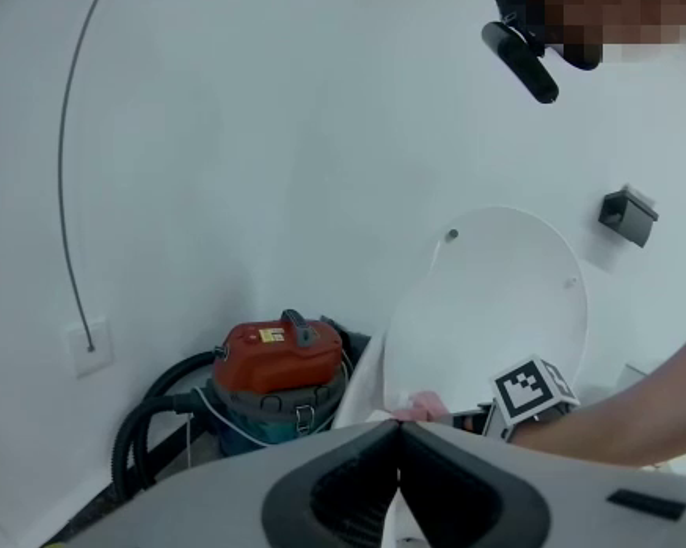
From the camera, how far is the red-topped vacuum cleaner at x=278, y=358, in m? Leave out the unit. 0.478
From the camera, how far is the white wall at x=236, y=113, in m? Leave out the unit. 0.568
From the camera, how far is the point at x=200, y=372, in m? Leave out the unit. 0.616
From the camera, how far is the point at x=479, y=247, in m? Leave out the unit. 0.372
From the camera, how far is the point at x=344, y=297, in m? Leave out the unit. 0.801
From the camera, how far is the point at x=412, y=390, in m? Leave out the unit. 0.364
